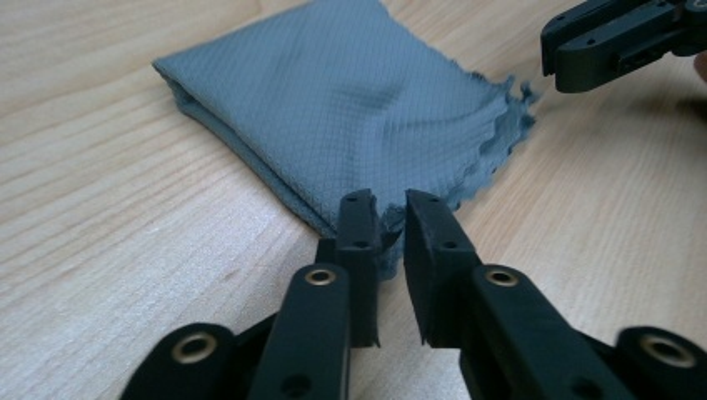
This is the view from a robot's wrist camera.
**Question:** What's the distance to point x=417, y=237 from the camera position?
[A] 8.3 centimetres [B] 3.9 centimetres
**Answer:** A

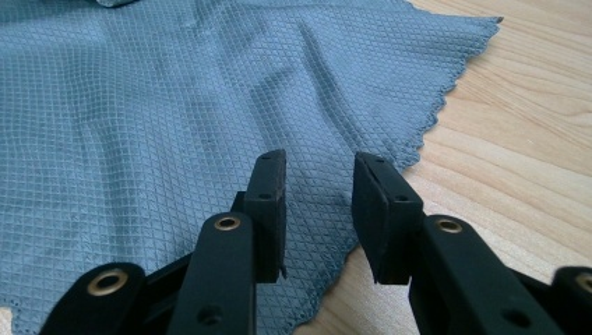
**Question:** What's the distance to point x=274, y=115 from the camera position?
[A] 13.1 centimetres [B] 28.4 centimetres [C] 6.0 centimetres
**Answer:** A

